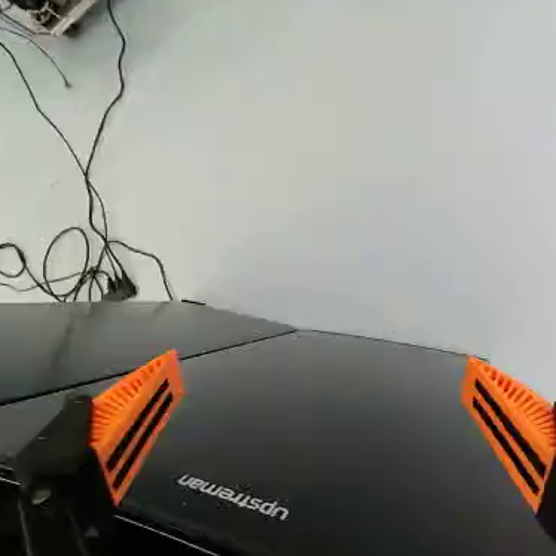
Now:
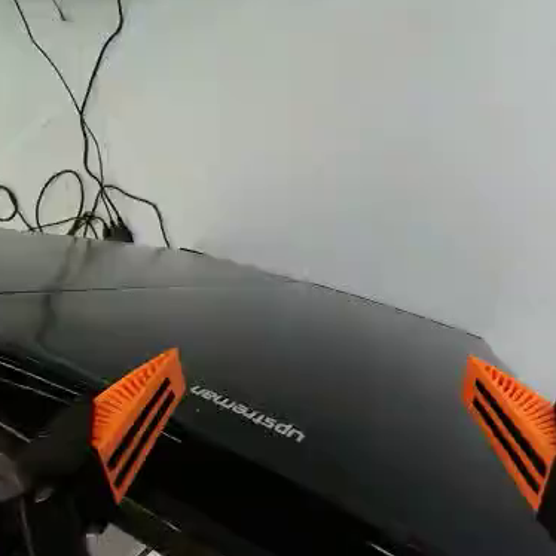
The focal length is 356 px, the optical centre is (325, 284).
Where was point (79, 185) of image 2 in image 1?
[84, 241]
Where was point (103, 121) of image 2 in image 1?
[107, 180]
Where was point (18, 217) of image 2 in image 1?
[26, 274]
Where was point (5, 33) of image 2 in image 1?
[13, 100]
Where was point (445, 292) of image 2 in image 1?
[443, 335]
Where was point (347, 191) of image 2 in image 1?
[341, 239]
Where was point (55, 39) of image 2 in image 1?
[60, 105]
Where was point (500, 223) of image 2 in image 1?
[492, 266]
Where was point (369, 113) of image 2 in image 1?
[359, 164]
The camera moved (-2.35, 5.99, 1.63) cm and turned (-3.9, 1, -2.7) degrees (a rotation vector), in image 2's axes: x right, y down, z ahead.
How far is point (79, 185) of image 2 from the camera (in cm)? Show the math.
In image 1: (84, 241)
Lens distortion: small
Corrected for the turn = (84, 241) rotated by (3.9, -1, 2.7) degrees = (75, 204)
Disparity in y = 204 - 185 = 19 px
Pixels from centre = 204 - 284 = -80 px
Depth = (focal length * move down - pixels from centre * move ahead) / disparity = (356 * 5.99 - (-80) * 1.63) / 19 = (2132.44 - (-130.4)) / 19 = 2262.84 / 19 = 119.1 cm
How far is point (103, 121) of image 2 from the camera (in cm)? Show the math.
In image 1: (107, 180)
Lens distortion: small
Corrected for the turn = (107, 180) rotated by (3.9, -1, 2.7) degrees = (99, 141)
Disparity in y = 141 - 121 = 20 px
Pixels from centre = 141 - 284 = -143 px
Depth = (focal length * move down - pixels from centre * move ahead) / disparity = (356 * 5.99 - (-143) * 1.63) / 20 = (2132.44 - (-233.09)) / 20 = 2365.53 / 20 = 118.3 cm
